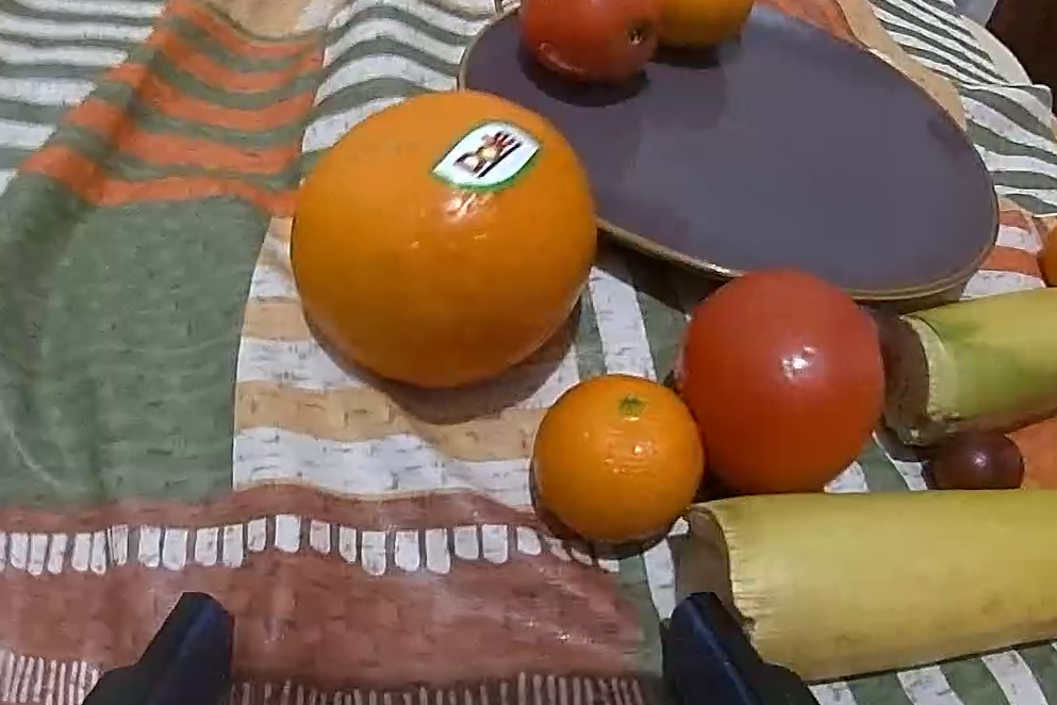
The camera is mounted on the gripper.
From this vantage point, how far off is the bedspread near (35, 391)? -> 14.2 centimetres
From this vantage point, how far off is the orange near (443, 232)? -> 11.2 centimetres
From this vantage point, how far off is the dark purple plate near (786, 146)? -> 19.3 centimetres
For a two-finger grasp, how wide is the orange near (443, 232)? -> 6.2 centimetres
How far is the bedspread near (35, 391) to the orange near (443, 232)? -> 11.1 centimetres
